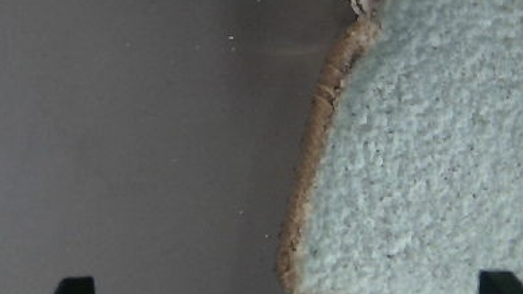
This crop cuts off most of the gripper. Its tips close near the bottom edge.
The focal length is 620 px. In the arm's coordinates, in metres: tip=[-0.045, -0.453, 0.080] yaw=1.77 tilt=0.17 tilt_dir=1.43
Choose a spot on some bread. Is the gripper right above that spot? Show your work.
Bread: at (456, 101)
Going straight down, the gripper lands at: (232, 180)
Gap right in the picture: about 0.079 m
Gap up in the picture: about 0.032 m
Picture right, in the arm's axes = (cos(yaw), sin(yaw)) = (cos(1.77), sin(1.77)) = (-0.198, 0.980)
Picture up, in the arm's axes = (-sin(yaw), cos(yaw)) = (-0.980, -0.198)
Move = gap right * picture right + gap up * picture up = 0.079 * (-0.198, 0.980) + 0.032 * (-0.980, -0.198) = (-0.047, 0.071) m
New position = tip + move = (-0.045, -0.453) + (-0.047, 0.071) = (-0.092, -0.382) m
Length of the move = sqrt((-0.047)^2 + 0.071^2) = 0.085 m
Lined up (within 0.02 m)? 0.085 >= 0.02, so no
